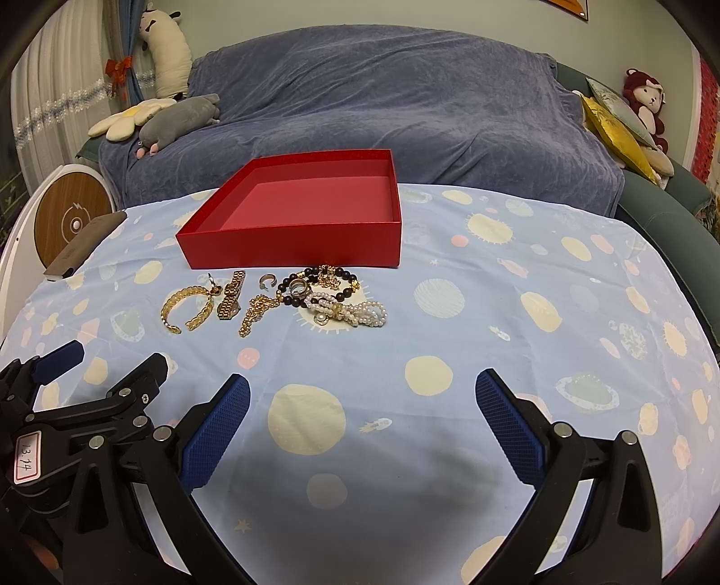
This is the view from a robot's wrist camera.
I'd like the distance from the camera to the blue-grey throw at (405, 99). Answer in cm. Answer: 93.3cm.
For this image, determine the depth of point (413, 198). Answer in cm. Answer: 38.1cm.
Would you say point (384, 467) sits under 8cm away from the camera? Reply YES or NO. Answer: NO.
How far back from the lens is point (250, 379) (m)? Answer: 0.187m.
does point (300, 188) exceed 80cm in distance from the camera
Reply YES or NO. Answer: NO.
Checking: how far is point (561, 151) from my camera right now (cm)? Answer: 70.2cm.
